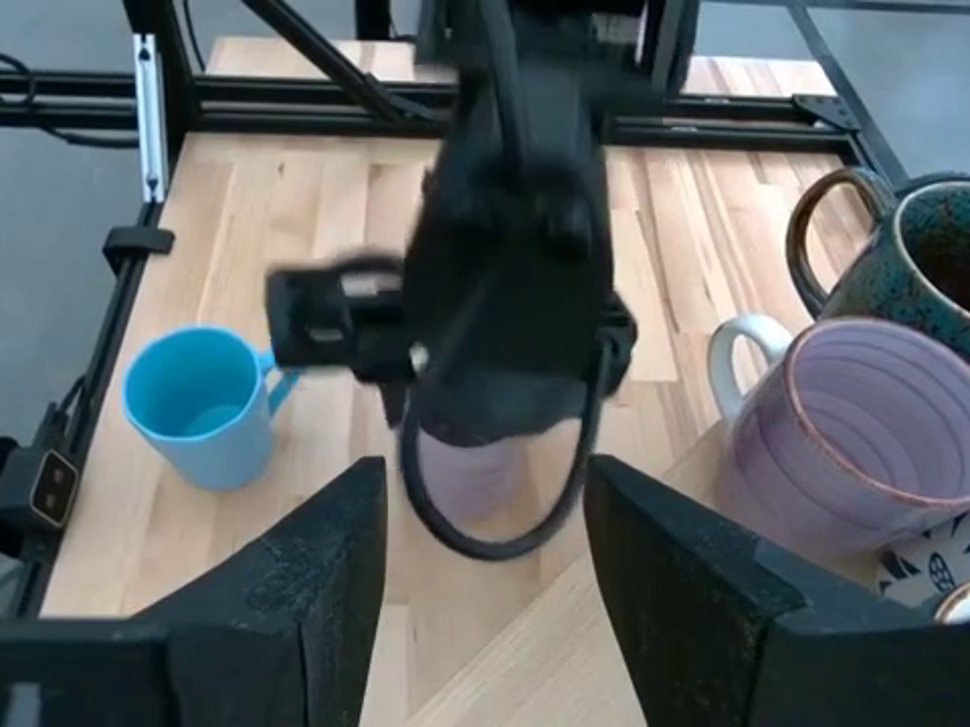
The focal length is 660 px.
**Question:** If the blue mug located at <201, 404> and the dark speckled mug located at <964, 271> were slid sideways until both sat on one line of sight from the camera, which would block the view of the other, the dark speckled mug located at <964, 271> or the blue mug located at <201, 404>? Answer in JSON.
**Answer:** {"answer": "the dark speckled mug"}

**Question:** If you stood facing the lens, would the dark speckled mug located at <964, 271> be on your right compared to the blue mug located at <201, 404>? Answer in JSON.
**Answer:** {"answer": "no"}

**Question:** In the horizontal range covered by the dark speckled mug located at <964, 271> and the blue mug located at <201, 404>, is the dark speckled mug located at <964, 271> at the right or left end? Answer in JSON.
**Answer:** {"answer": "right"}

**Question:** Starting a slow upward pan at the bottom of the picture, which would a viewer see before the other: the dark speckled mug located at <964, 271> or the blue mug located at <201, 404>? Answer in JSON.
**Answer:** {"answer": "the blue mug"}

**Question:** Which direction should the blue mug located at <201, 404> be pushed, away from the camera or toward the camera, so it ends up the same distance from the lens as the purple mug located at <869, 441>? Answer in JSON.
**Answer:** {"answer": "toward the camera"}

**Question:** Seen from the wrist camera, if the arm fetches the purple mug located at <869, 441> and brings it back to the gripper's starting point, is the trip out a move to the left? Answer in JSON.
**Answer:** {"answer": "no"}

